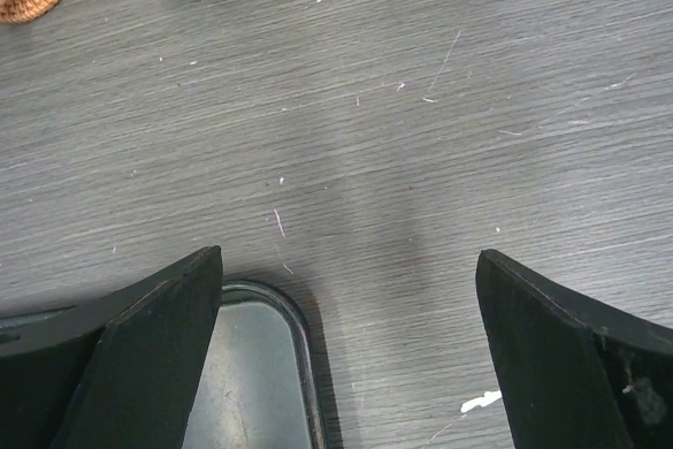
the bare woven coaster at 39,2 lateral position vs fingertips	Left by 19.5 cm.
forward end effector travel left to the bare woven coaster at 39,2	19.5 cm.
